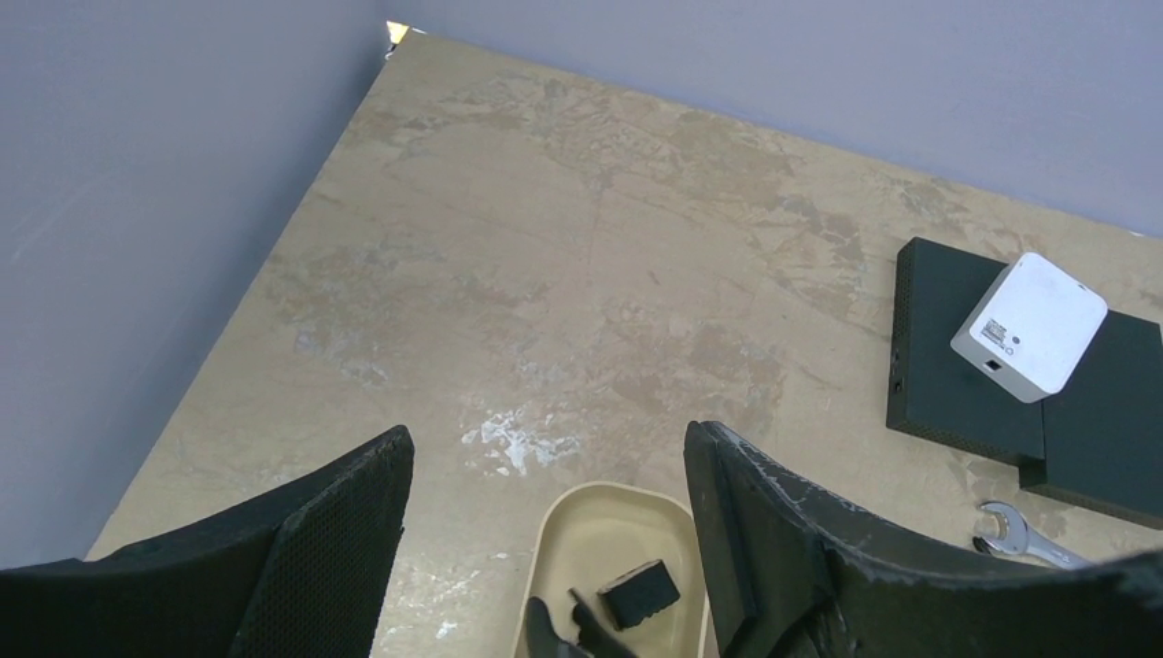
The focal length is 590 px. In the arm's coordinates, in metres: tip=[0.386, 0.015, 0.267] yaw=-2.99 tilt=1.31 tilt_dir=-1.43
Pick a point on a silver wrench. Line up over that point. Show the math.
Silver wrench: at (1019, 540)
Going straight down, the gripper lands at: (546, 548)
Offset right in the picture: about 0.319 m
Offset up in the picture: about 0.010 m
Picture right, in the arm's axes = (cos(yaw), sin(yaw)) = (cos(-2.99), sin(-2.99)) = (-0.989, -0.151)
Picture up, in the arm's axes = (-sin(yaw), cos(yaw)) = (0.151, -0.989)
Move = offset right * picture right + offset up * picture up = 0.319 * (-0.989, -0.151) + 0.010 * (0.151, -0.989) = (-0.314, -0.058) m
Goal = tip + move = (0.386, 0.015) + (-0.314, -0.058) = (0.072, -0.043) m
Length of the move = sqrt((-0.314)^2 + (-0.058)^2) = 0.319 m
Lined up already (within 0.02 m)? 0.319 >= 0.02, so no
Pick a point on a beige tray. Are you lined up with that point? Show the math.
Beige tray: at (616, 527)
Going straight down, the gripper lands at: (546, 548)
Offset right in the picture: about 0.044 m
Offset up in the picture: about 0.017 m
Picture right, in the arm's axes = (cos(yaw), sin(yaw)) = (cos(-2.99), sin(-2.99)) = (-0.989, -0.151)
Picture up, in the arm's axes = (-sin(yaw), cos(yaw)) = (0.151, -0.989)
Move = offset right * picture right + offset up * picture up = 0.044 * (-0.989, -0.151) + 0.017 * (0.151, -0.989) = (-0.041, -0.023) m
Goal = tip + move = (0.386, 0.015) + (-0.041, -0.023) = (0.345, -0.008) m
Length of the move = sqrt((-0.041)^2 + (-0.023)^2) = 0.047 m
Lined up (within 0.02 m)? 0.047 >= 0.02, so no
